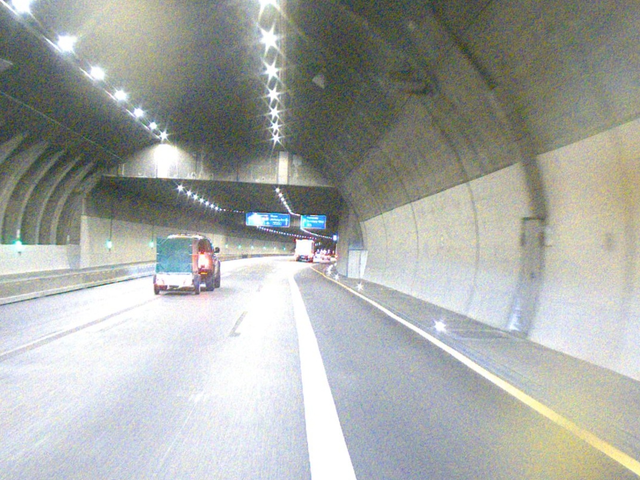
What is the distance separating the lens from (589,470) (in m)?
7.01

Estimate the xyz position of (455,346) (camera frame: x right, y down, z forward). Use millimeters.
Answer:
(2207, 1655, 15702)

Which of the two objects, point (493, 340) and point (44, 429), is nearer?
point (44, 429)

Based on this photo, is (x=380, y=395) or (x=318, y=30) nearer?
(x=380, y=395)

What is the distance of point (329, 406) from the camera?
9720 mm

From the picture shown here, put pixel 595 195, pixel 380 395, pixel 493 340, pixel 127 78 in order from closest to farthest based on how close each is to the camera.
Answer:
pixel 380 395
pixel 595 195
pixel 493 340
pixel 127 78

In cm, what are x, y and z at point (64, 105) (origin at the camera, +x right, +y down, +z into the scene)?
(-1006, -502, 3781)

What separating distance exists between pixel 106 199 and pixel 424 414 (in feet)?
181

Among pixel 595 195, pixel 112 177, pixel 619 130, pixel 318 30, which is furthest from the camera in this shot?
pixel 112 177

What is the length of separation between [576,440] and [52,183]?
43074mm

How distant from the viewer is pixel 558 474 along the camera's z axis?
6898 millimetres

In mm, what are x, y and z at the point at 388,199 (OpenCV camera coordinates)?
(2671, -1486, 37475)

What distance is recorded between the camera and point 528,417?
944cm

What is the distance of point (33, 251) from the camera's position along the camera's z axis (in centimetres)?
4727

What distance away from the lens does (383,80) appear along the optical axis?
2379 centimetres

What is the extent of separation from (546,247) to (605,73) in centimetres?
509

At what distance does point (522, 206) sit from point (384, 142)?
13.0m

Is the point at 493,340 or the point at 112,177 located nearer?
the point at 493,340

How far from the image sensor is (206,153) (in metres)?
55.8

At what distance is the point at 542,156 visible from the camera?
15.8 metres

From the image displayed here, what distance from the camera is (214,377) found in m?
11.7

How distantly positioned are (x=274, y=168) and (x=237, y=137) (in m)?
2.74

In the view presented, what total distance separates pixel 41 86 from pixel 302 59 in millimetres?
10603
